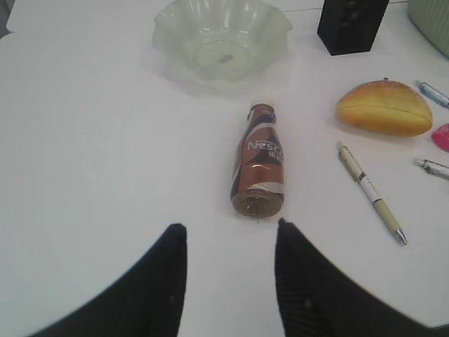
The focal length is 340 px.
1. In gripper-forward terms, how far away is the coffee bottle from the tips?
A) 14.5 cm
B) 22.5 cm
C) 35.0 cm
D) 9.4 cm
B) 22.5 cm
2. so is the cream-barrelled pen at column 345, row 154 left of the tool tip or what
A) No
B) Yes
A) No
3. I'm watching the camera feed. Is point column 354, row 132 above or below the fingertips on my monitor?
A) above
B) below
A) above
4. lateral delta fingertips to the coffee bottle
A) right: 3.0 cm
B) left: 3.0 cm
A) right: 3.0 cm
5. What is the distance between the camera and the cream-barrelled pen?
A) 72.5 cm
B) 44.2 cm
B) 44.2 cm
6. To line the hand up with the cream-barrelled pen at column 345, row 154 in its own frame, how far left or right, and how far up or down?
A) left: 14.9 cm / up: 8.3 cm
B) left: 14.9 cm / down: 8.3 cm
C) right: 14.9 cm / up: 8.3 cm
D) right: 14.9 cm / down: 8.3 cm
D) right: 14.9 cm / down: 8.3 cm
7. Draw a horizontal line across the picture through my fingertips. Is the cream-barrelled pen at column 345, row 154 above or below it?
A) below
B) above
B) above
